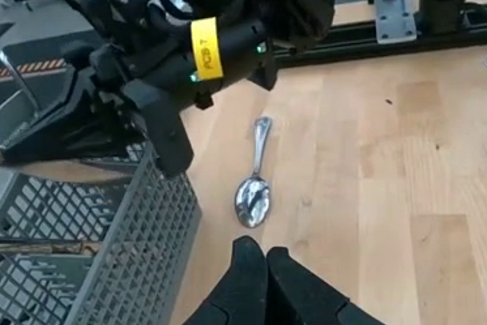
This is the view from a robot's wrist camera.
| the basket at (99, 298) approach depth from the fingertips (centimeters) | 14.6 |
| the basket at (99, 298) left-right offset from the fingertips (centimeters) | left by 10.0 |
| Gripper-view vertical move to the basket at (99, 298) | down |
